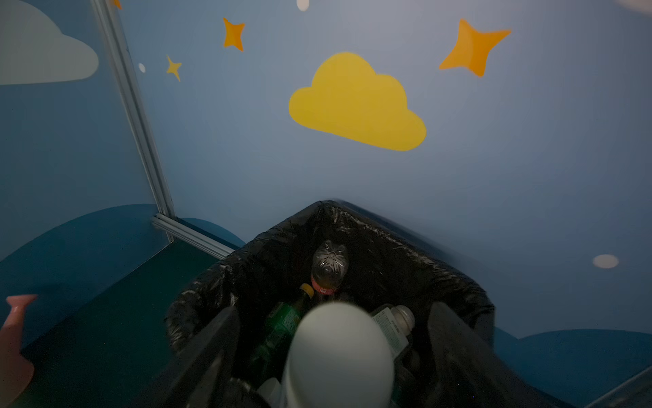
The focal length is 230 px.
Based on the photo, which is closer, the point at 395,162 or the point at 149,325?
the point at 395,162

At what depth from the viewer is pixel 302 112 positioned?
44.6 cm

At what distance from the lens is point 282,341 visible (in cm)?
35.1

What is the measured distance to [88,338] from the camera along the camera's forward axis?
573 millimetres

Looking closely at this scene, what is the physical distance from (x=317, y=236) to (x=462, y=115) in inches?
11.97

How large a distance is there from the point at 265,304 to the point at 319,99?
34.2 cm

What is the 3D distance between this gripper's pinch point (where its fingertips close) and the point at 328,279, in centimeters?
32.2

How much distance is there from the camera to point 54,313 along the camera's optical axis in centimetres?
58.2

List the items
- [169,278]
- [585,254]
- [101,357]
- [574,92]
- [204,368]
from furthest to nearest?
1. [169,278]
2. [101,357]
3. [585,254]
4. [574,92]
5. [204,368]

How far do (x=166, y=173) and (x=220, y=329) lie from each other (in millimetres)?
821

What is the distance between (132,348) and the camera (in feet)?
1.85

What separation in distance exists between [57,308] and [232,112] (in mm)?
656

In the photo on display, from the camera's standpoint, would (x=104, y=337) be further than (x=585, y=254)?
Yes

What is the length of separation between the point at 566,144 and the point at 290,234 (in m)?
0.41

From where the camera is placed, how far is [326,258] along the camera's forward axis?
0.41 m

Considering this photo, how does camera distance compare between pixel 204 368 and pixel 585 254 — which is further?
pixel 585 254

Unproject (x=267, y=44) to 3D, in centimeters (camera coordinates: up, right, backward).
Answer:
(24.8, -11.0, -42.2)

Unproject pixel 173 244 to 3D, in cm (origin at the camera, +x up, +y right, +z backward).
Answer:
(-19.7, -56.3, -83.8)

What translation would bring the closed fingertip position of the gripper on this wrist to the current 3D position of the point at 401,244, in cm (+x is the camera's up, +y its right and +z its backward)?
(-3.7, 12.4, -28.0)

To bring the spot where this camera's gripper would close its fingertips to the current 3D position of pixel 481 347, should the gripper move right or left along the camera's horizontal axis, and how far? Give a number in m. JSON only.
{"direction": "right", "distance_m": 0.048}

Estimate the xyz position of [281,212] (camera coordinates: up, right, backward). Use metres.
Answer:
(-0.061, -0.117, -0.593)

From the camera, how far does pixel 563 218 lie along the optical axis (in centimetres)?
33.3

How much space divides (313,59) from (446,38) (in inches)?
8.13

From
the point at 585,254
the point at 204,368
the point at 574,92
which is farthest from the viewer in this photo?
the point at 585,254

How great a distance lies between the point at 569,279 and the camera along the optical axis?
362 mm

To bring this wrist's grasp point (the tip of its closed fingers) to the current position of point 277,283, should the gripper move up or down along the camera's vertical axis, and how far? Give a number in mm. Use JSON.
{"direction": "down", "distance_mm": 97}

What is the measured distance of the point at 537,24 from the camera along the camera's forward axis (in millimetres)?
269
